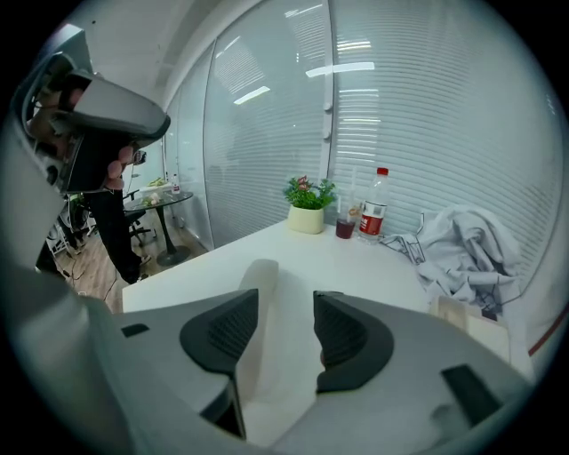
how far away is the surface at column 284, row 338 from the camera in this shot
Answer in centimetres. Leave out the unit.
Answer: 13.9
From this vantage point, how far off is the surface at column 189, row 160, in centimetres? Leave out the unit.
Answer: 123.4
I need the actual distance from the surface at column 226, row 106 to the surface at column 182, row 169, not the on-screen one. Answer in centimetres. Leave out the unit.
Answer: 125.4
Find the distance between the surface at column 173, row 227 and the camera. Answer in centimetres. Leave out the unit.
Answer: 220.9
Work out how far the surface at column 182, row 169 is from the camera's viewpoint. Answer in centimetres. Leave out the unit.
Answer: 146.8
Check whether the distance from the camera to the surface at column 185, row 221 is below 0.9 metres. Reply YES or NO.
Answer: NO
